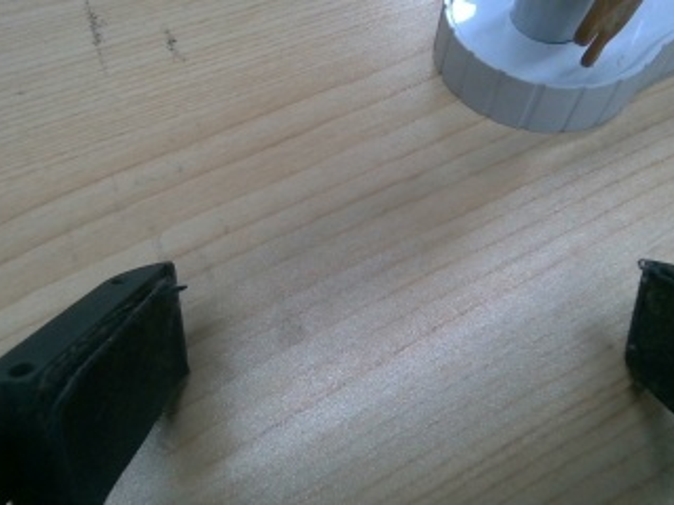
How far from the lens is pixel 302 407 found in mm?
91

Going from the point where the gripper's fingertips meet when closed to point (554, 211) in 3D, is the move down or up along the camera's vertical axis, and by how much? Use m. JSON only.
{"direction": "up", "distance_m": 0.017}

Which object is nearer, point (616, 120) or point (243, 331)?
point (243, 331)

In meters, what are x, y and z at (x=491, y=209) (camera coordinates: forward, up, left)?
(0.109, 0.010, -0.038)

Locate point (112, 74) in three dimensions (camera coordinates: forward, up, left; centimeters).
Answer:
(13.6, 5.2, 6.5)

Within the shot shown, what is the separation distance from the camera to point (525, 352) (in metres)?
0.093

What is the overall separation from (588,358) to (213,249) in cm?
8.5

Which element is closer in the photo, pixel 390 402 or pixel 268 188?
pixel 390 402

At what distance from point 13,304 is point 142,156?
46 millimetres

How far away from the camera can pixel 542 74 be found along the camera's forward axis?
0.362 feet

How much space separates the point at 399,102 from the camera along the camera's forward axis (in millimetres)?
126

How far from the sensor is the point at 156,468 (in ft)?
0.286

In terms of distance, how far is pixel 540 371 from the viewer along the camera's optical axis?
0.092 metres

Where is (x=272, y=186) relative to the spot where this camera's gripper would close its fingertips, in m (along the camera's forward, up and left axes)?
(0.002, 0.024, 0.030)

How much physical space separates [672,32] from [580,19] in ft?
0.088

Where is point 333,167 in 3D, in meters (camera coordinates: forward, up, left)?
(0.117, 0.022, 0.001)

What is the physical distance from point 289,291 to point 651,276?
6.9cm

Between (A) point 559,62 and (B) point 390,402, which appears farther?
(A) point 559,62

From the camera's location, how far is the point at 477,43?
116 millimetres

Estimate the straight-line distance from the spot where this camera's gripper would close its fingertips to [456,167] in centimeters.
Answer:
3.3

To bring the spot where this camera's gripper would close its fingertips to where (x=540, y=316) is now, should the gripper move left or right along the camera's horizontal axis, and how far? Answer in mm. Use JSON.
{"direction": "right", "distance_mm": 30}

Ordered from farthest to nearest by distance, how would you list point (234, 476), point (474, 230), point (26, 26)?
point (26, 26) → point (474, 230) → point (234, 476)

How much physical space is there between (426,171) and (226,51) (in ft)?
0.237

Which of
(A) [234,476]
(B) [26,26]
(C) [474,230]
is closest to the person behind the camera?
(A) [234,476]

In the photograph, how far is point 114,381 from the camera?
0.066 metres

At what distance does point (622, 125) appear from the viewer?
0.119m
